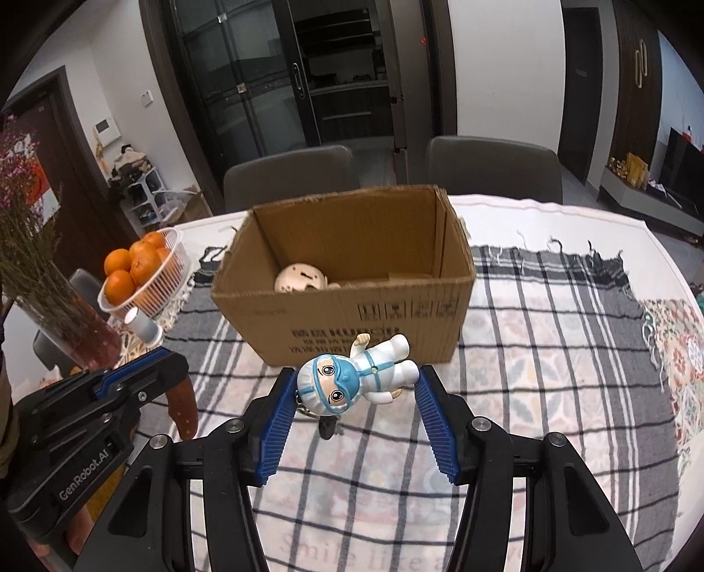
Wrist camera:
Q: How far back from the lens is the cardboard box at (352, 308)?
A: 22.1cm
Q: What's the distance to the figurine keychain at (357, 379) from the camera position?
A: 10.7cm
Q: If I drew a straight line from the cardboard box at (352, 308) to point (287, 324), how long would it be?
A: 6.9cm
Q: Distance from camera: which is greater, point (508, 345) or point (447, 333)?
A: point (508, 345)
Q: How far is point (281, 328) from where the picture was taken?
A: 25.4cm
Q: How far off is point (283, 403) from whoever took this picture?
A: 9.4cm
